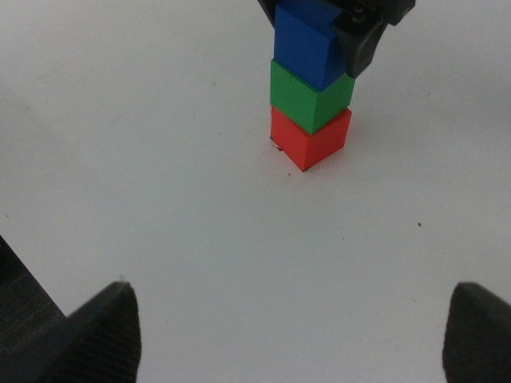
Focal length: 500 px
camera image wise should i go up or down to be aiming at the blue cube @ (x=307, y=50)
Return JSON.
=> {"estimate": "up"}
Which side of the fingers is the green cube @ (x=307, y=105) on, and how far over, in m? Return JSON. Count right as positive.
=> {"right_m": 0.025}
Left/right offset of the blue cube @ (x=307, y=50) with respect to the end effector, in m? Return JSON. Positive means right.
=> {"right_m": 0.022}
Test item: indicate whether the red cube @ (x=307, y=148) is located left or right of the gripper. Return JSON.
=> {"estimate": "right"}
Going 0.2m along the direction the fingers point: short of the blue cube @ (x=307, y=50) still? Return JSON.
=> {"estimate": true}
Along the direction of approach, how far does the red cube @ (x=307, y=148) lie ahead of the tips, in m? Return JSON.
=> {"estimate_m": 0.319}
